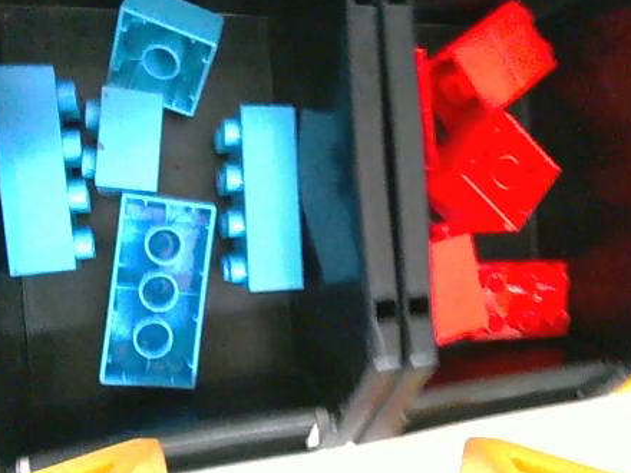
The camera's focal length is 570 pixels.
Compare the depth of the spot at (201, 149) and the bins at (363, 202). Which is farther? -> The spot at (201, 149).
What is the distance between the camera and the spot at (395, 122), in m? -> 0.160 metres.
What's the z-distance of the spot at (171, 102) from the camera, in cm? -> 20.6 centimetres.
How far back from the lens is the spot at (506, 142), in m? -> 0.214 metres.
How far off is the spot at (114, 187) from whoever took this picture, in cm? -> 17.8 centimetres.
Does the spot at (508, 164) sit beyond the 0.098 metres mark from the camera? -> Yes.
